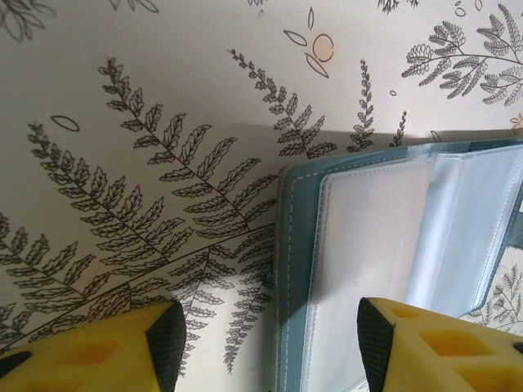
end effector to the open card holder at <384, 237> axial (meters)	0.025
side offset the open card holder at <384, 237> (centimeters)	4.0 to the right
